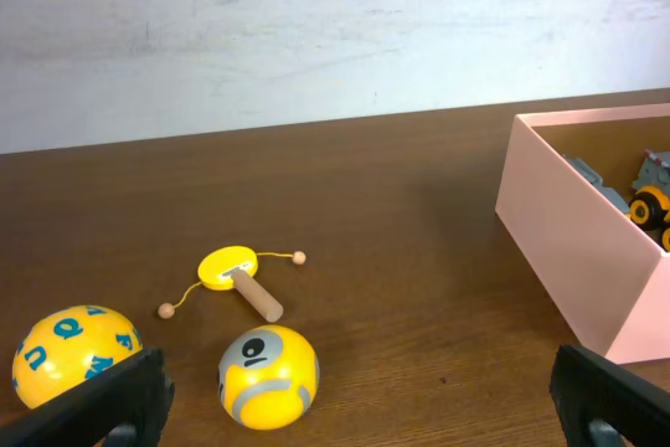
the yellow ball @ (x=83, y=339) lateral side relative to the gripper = Left.
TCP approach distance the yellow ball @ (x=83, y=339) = 10 centimeters.
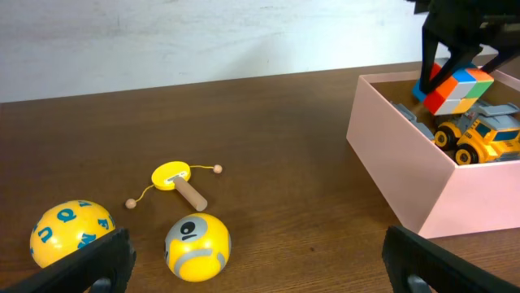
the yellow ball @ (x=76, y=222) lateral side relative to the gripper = Left.
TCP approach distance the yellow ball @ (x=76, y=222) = 10 centimeters.
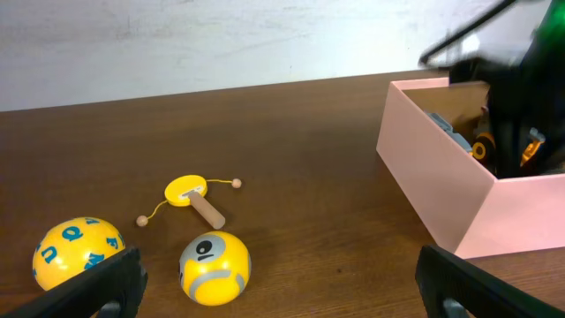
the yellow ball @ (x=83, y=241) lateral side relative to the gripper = Left.
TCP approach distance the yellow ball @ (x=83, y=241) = 10 centimeters.
